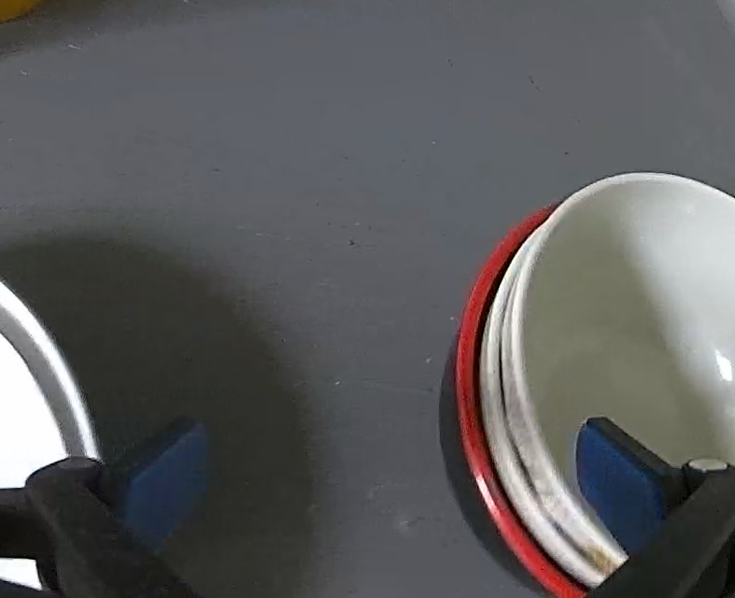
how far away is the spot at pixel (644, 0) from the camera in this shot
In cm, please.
Approximately 46.2 centimeters.
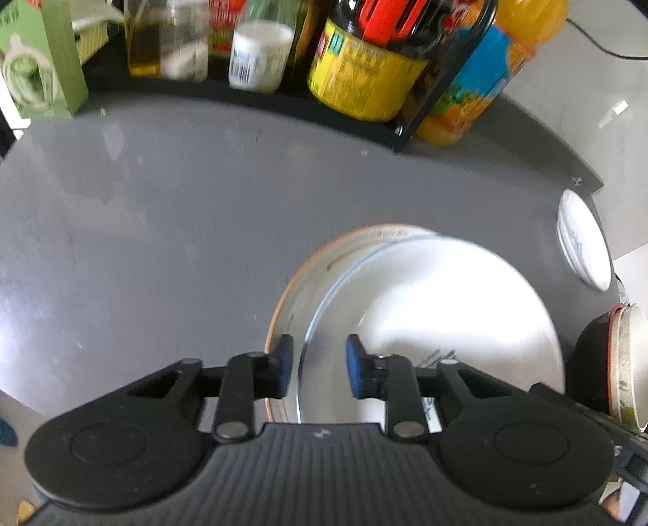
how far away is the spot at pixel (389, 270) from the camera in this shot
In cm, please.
Approximately 18.1 centimeters.
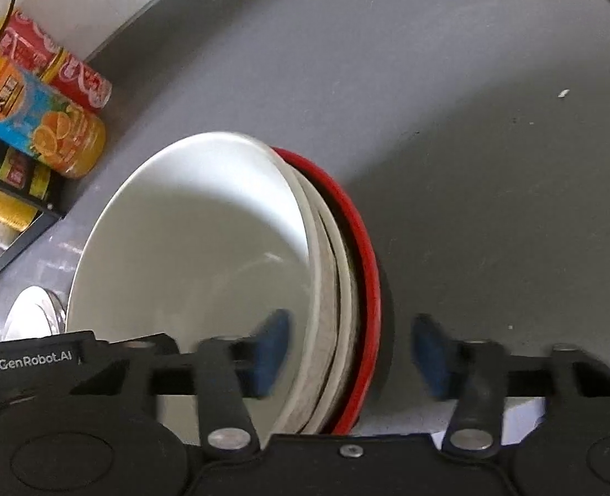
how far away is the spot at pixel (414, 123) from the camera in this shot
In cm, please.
Approximately 23.3 centimeters.
